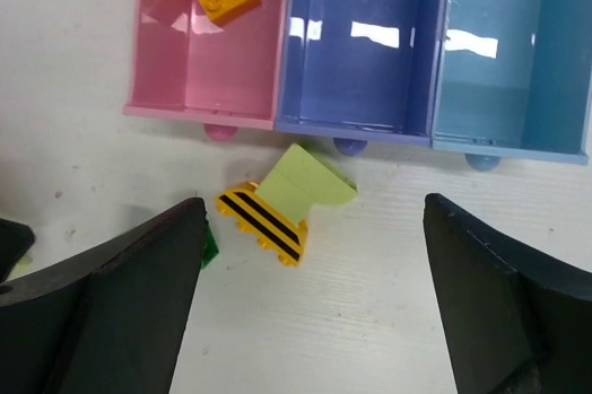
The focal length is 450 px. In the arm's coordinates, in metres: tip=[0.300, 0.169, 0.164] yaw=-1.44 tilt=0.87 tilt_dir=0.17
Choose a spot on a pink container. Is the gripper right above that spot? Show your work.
Pink container: at (198, 71)
Spot straight below the gripper: (329, 182)
Error right in the picture ≈ -0.085 m
Error up in the picture ≈ 0.070 m
Picture right, in the arm's axes = (cos(yaw), sin(yaw)) = (cos(-1.44), sin(-1.44)) = (0.130, -0.991)
Picture up, in the arm's axes = (-sin(yaw), cos(yaw)) = (0.991, 0.130)
Move = error right × picture right + error up × picture up = -0.085 × (0.130, -0.991) + 0.070 × (0.991, 0.130) = (0.058, 0.093) m
Target = tip + move = (0.300, 0.169) + (0.058, 0.093) = (0.358, 0.262) m
Length of the move = √(0.058² + 0.093²) = 0.110 m
Lined up (within 0.02 m)? 0.110 ≥ 0.02, so no
